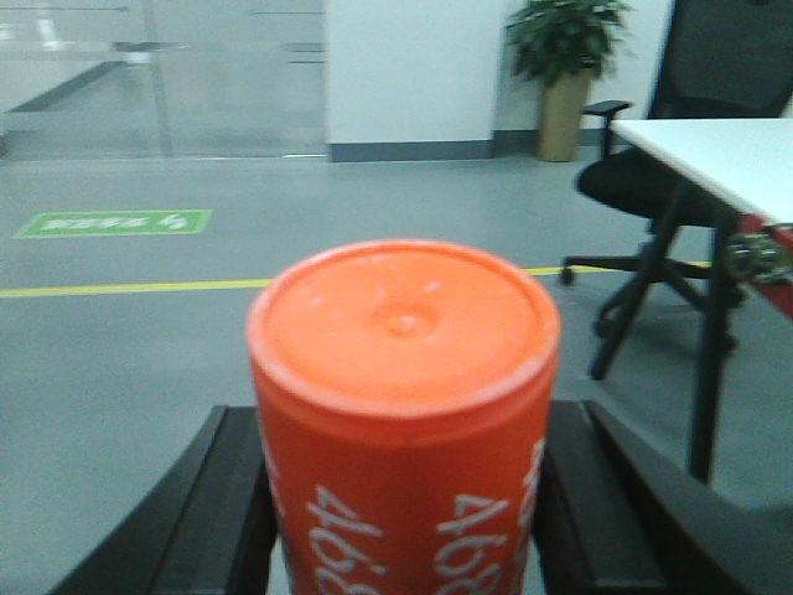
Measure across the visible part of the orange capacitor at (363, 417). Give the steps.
Real size ~ 3.9 cm
Endpoints: (262, 417), (547, 417)
Size in the image = 547 - 262 = 285 px
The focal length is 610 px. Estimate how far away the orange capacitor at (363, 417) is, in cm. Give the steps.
Depth = focal length * real size / size in the image = 610 * 3.9 / 285 = 8.3 cm
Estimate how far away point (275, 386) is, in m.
0.076
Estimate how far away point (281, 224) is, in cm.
271.8
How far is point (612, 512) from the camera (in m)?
0.090
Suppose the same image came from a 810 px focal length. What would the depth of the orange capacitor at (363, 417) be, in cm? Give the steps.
Depth = focal length * real size / size in the image = 810 * 3.9 / 285 = 11.1 cm
